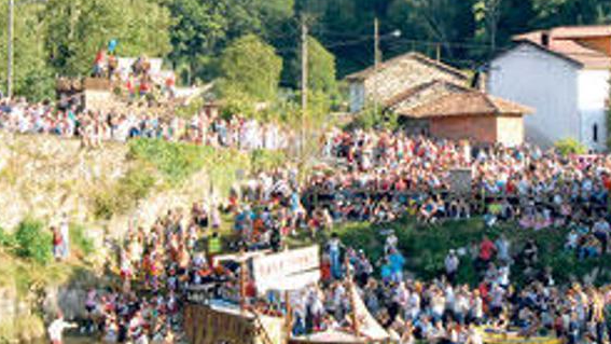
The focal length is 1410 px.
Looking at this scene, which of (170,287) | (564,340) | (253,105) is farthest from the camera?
(253,105)

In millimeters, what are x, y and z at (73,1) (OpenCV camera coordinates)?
(-10489, -7709, 64458)

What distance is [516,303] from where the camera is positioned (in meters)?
38.0

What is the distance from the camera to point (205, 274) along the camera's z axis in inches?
1684

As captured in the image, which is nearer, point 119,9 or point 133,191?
point 133,191

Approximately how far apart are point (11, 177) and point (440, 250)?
13.6 metres

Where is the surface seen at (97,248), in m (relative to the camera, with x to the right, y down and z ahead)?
(-6.65, 2.45, 45.31)

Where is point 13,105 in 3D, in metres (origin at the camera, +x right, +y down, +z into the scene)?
(-9.52, -2.17, 46.37)

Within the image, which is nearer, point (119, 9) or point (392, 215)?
point (392, 215)

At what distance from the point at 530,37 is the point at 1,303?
130 ft

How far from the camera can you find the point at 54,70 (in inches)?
2540

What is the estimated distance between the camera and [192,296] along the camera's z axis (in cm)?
4223

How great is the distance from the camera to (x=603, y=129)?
68.3 metres

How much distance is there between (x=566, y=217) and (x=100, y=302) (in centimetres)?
1411

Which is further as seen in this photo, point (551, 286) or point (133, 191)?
point (133, 191)

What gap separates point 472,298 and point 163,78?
23127 mm

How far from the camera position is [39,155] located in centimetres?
4523

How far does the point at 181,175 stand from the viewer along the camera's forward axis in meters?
48.3

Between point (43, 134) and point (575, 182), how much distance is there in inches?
668

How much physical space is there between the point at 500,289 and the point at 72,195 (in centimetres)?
1505

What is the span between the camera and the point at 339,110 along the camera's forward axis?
7902cm

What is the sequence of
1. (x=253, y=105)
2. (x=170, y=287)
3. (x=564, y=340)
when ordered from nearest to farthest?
1. (x=564, y=340)
2. (x=170, y=287)
3. (x=253, y=105)

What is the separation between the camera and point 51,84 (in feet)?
198
